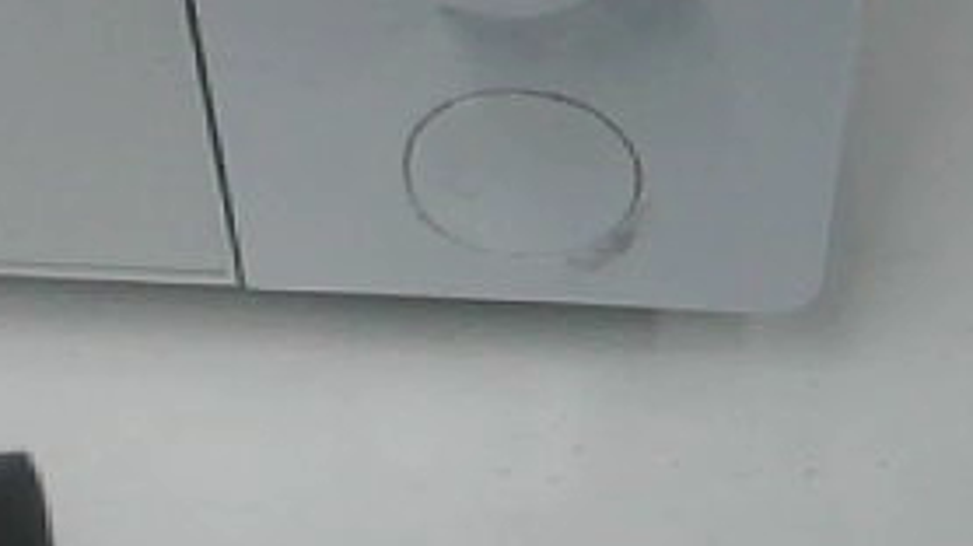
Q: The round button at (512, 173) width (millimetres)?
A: about 35 millimetres
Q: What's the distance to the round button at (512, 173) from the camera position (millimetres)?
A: about 260 millimetres
